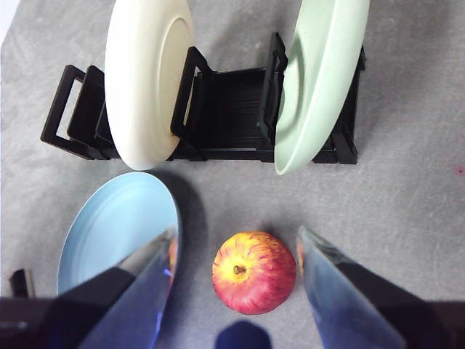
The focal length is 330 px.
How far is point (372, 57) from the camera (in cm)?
34.7
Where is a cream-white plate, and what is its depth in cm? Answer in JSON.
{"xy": [146, 81], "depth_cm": 26.8}
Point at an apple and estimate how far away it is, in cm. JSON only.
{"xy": [253, 273], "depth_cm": 26.8}
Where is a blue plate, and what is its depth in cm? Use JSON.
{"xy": [117, 226], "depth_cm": 43.6}
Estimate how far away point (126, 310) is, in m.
0.086
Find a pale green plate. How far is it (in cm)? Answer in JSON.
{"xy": [320, 81], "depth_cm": 18.5}
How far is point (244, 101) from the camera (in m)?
0.403
